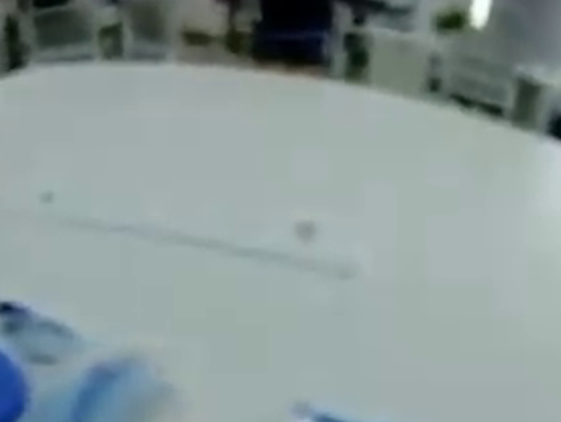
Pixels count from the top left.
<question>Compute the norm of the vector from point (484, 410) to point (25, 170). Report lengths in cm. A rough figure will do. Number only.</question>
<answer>40</answer>
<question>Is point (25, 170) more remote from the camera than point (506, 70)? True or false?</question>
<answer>False</answer>
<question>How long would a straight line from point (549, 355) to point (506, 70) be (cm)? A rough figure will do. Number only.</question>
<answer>295</answer>
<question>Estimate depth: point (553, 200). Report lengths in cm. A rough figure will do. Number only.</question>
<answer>44</answer>
